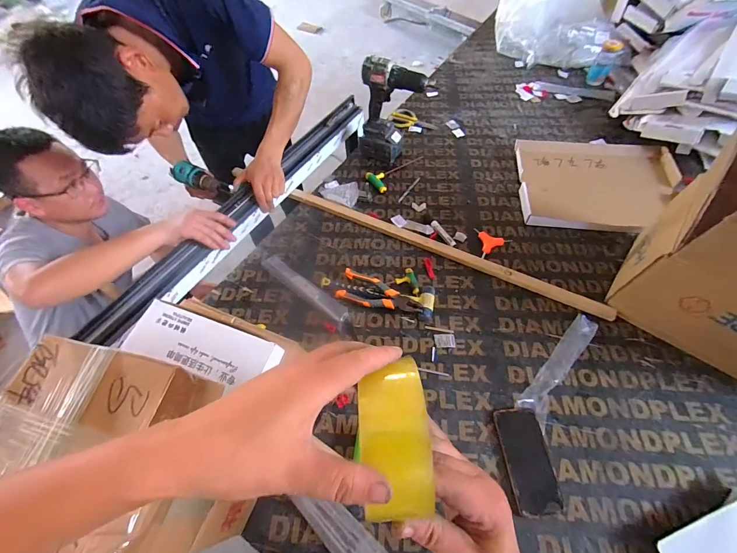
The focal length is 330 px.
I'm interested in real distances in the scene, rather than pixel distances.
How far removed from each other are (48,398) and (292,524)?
1.304 ft

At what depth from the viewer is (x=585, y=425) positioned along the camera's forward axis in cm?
59.3

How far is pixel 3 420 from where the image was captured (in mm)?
312

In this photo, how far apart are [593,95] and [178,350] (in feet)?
4.959

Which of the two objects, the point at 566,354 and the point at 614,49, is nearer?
the point at 566,354

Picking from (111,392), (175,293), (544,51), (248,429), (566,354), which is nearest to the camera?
(248,429)

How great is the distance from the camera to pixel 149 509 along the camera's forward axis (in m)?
0.286

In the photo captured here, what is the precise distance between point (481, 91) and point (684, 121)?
2.034 ft

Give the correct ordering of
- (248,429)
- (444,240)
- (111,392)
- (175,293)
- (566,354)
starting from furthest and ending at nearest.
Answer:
(444,240), (175,293), (566,354), (111,392), (248,429)

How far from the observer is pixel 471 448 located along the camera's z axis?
585 millimetres

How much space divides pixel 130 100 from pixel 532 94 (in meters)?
1.260

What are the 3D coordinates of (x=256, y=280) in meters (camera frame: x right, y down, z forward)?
(-0.268, 0.010, 0.779)

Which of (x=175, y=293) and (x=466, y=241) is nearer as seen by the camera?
(x=175, y=293)

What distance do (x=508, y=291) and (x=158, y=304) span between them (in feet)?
2.293

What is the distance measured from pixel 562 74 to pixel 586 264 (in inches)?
36.14

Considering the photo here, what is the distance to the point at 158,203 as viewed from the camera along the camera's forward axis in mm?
2063

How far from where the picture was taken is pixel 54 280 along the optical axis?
0.664m

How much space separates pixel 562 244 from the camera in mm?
835

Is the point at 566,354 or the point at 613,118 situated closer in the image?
the point at 566,354

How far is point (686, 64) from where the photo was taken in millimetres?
945

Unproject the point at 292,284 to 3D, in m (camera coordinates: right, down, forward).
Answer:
(-0.176, 0.020, 0.761)

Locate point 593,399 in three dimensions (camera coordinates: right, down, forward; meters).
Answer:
(0.430, 0.235, 0.625)

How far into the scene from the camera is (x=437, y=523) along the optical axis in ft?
0.767
